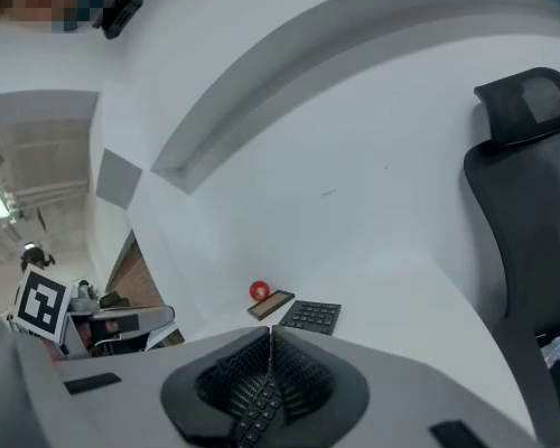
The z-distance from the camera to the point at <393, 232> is forty-six centimetres.
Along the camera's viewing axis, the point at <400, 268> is forty-five centimetres out.
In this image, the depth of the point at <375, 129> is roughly forty-three centimetres.
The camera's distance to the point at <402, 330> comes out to twenty-four centimetres.
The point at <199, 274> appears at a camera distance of seventy centimetres.
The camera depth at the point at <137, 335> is thirteen centimetres.
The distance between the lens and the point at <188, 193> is eighty-one centimetres.
